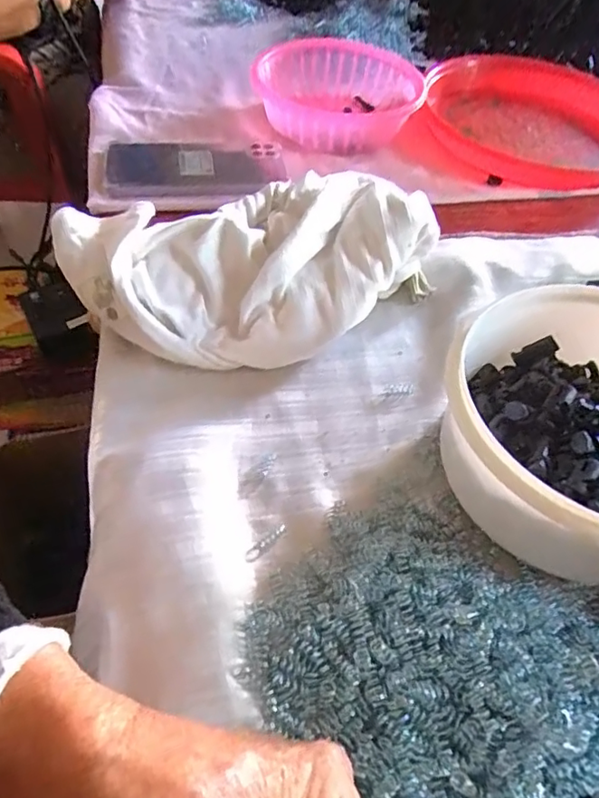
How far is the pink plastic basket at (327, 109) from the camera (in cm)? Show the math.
Opposite edges: (250, 79), (425, 97)
Real span ≈ 18.3 cm
Apparent span = sqrt((425 - 250)^2 + (97 - 79)^2) = 176 px
Focal length ≈ 550 px
Distance = focal length * real span / apparent span = 550 * 18.3 / 176 = 57.2 cm
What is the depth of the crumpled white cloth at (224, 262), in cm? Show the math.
Opposite edges: (67, 282), (438, 230)
Real span ≈ 26.6 cm
Apparent span = sqrt((438 - 67)^2 + (282 - 230)^2) = 375 px
Distance = focal length * real span / apparent span = 550 * 26.6 / 375 = 39.0 cm
